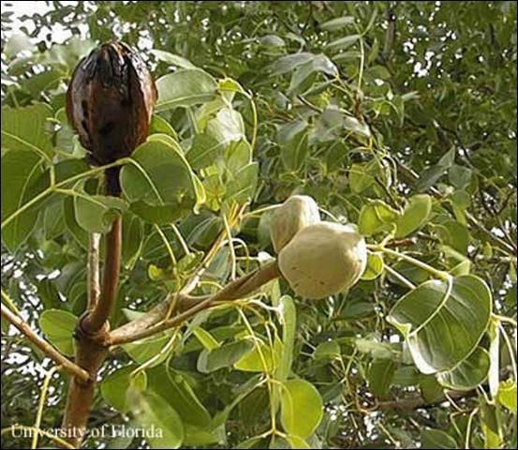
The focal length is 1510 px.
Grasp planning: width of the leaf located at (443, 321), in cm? It measures about 5.9 centimeters.
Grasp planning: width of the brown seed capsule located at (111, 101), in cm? It measures about 5.6 centimeters.
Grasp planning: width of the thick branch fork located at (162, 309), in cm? It measures about 1.2 centimeters.
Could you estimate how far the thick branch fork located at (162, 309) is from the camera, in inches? Looks like 41.3 inches.
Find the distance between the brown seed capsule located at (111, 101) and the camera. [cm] 98.0 centimeters or so.
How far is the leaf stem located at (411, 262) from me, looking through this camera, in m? It's 1.048 meters away.
